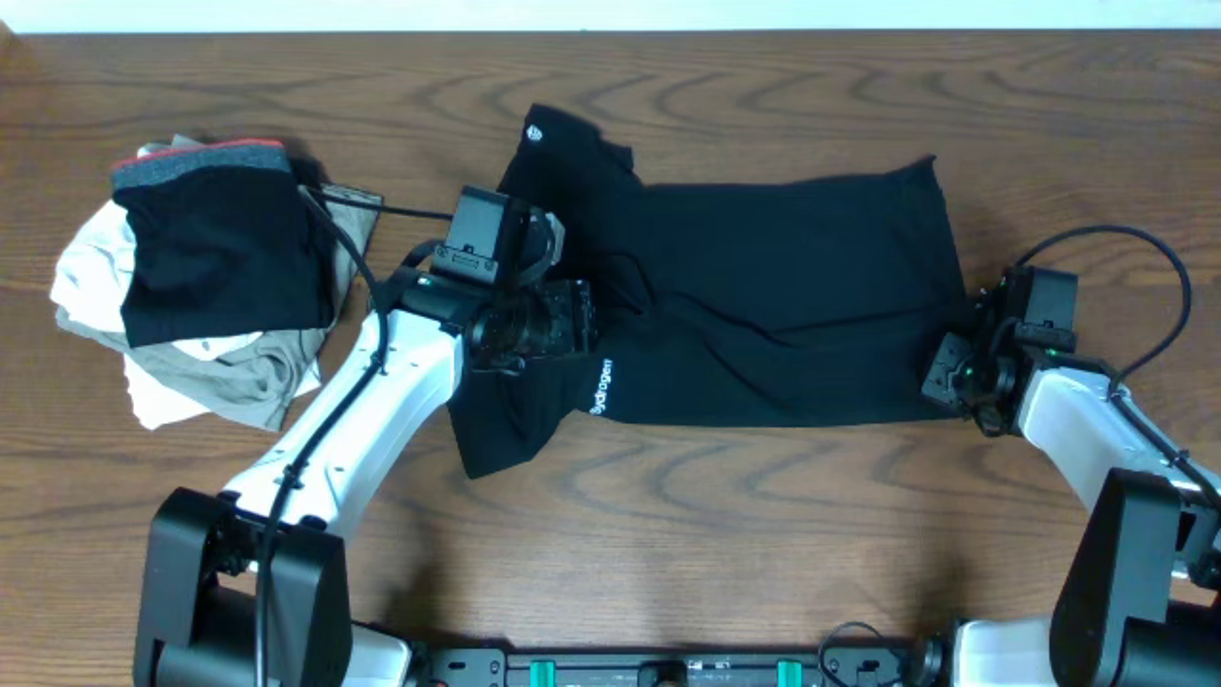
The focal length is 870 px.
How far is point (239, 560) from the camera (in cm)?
46.9
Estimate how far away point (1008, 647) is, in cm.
60.2
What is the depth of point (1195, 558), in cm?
47.9
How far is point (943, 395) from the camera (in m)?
0.833
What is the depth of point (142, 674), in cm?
44.3
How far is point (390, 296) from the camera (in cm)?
58.2
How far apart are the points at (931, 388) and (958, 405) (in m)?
0.030
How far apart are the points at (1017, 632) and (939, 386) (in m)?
0.289
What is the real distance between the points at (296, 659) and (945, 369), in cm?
63.9
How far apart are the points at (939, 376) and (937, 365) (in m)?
0.011
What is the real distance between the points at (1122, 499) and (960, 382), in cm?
37.9
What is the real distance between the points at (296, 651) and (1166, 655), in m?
0.434
